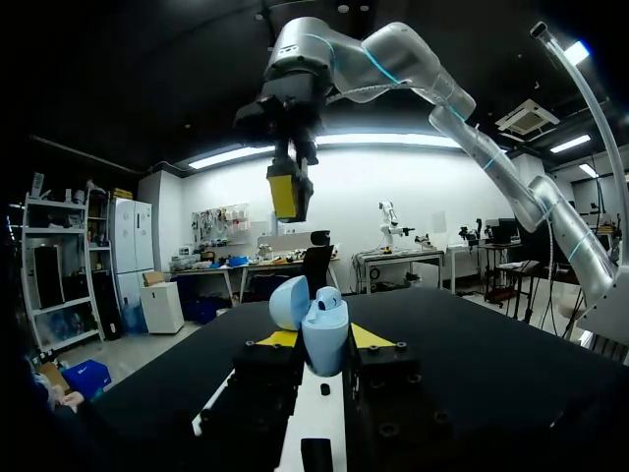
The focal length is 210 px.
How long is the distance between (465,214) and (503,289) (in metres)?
1.48

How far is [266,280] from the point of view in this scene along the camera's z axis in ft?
8.01

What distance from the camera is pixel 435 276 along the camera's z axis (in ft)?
9.62

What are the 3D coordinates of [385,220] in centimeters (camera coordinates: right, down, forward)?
(76.8, -36.4, 272.5)

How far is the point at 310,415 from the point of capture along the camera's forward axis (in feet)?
0.53

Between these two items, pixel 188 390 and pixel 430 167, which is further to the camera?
pixel 430 167

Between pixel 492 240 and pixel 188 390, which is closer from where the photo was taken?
pixel 188 390

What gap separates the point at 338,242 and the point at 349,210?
0.50 meters

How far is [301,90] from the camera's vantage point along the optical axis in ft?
0.57

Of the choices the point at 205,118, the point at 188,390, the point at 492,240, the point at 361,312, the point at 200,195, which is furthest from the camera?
the point at 200,195

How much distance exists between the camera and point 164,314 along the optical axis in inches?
71.24

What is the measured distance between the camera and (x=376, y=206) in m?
3.06

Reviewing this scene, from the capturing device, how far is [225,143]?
106.19 inches

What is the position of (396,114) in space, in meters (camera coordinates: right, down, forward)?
(1.057, -2.083, 2.642)

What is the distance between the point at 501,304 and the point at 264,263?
3196 millimetres

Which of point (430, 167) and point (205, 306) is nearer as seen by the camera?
point (205, 306)

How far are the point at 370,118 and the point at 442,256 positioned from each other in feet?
7.35

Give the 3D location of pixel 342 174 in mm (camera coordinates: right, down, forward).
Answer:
(212, -1144, 3108)

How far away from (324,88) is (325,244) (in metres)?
1.95

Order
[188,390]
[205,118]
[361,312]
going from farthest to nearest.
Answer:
[205,118] > [361,312] > [188,390]

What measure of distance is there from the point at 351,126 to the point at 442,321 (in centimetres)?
307.7

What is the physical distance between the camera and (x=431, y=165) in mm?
3074

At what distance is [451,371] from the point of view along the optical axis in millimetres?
206
